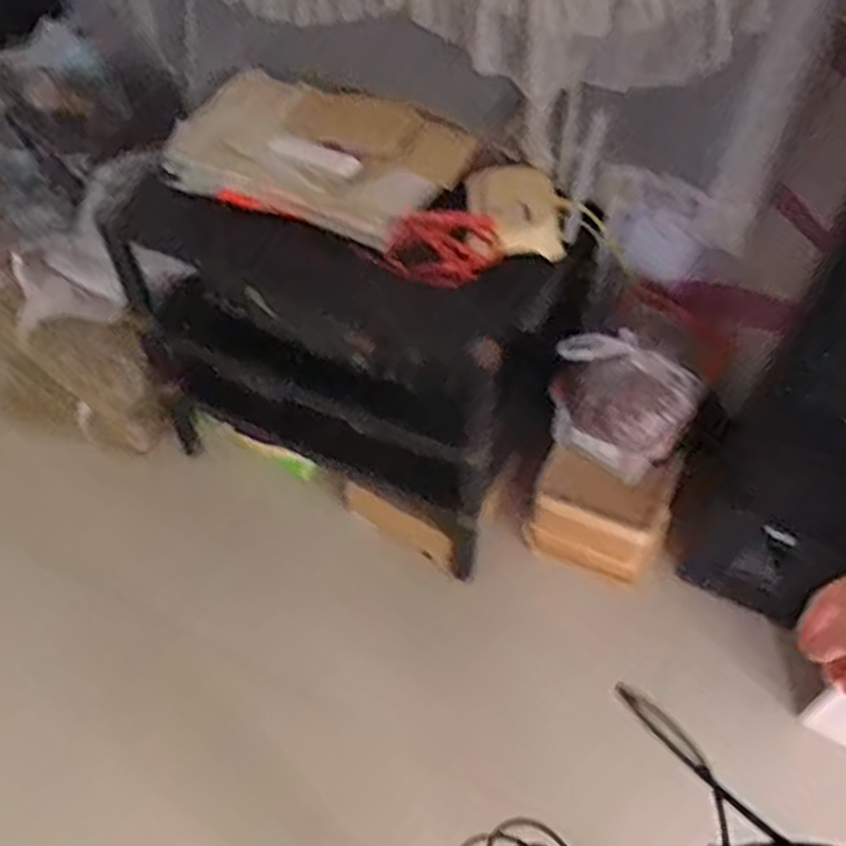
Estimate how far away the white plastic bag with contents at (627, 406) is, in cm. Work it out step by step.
Endpoints: (555, 348), (688, 427)
Actual size ≈ 24.2 cm
Size in the image = √((688 − 555)² + (427 − 348)²) = 155 px
Focal length ≈ 840 px
Distance = focal length × actual size ÷ size in the image = 840 × 24.2 ÷ 155 = 131.1 cm
